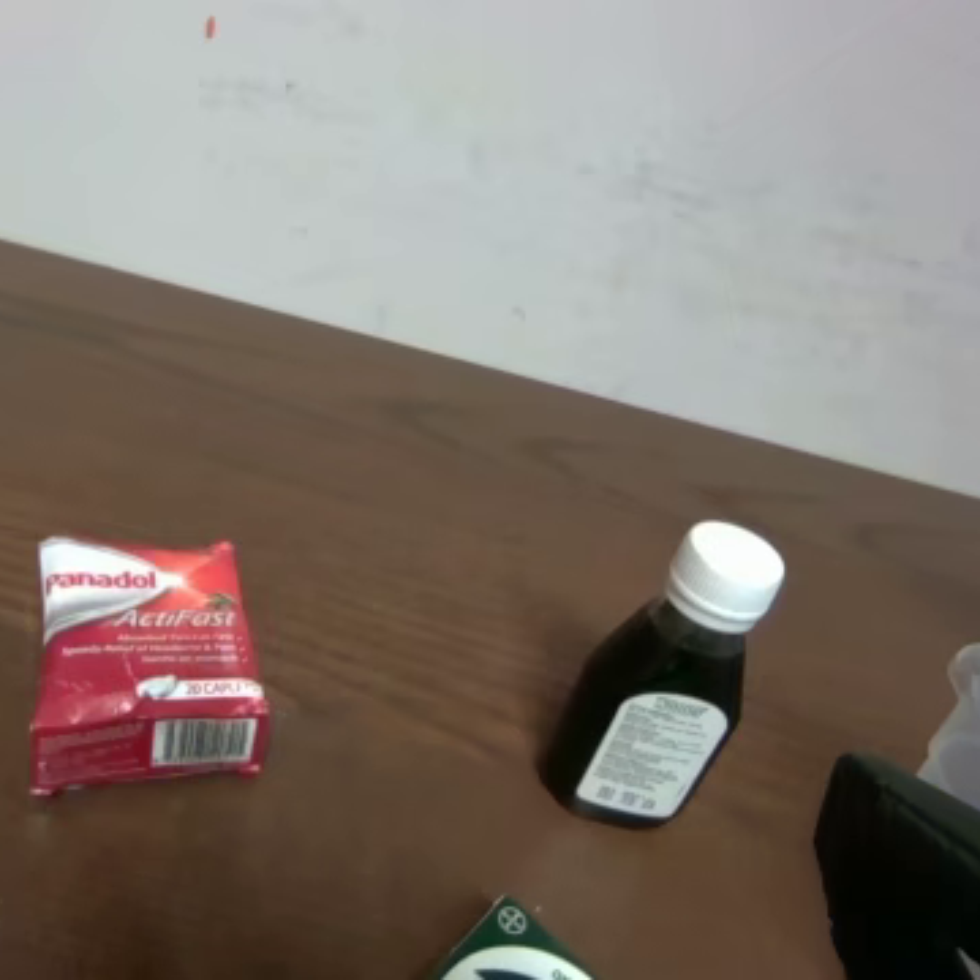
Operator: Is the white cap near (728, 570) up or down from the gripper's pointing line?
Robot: down
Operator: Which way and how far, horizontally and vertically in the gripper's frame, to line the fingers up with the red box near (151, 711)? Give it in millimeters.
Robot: left by 68 mm / down by 104 mm
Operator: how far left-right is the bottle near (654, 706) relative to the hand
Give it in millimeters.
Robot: right by 86 mm
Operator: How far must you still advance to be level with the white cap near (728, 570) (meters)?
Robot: 0.149 m
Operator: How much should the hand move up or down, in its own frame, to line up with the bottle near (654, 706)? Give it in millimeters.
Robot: down by 110 mm
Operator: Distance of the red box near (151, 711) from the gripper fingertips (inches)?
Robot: 7.3 in
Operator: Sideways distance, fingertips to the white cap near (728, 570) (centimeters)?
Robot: right by 10.1 cm
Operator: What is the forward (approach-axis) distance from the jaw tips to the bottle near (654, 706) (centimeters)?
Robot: 14.8 cm
